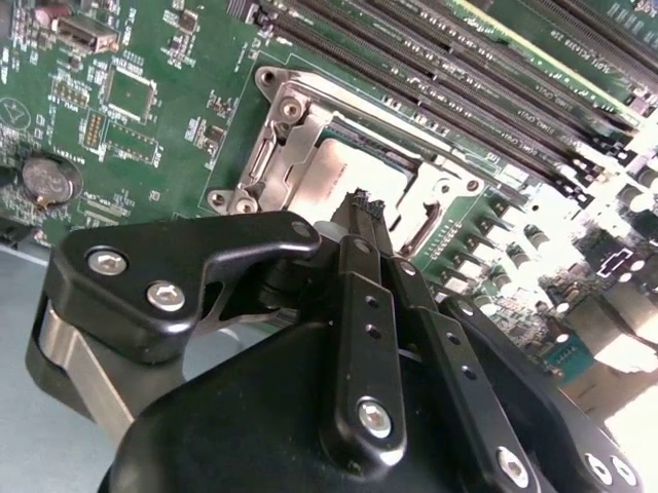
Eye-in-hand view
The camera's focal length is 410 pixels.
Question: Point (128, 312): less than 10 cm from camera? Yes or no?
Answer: Yes

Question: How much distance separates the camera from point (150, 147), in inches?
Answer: 6.5 in

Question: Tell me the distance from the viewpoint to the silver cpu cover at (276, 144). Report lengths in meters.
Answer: 0.159 m

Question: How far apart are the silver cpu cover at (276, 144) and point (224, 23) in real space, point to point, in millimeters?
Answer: 45 mm

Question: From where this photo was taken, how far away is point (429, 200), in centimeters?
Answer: 17.4 cm

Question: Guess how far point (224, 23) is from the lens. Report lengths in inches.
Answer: 5.6 in

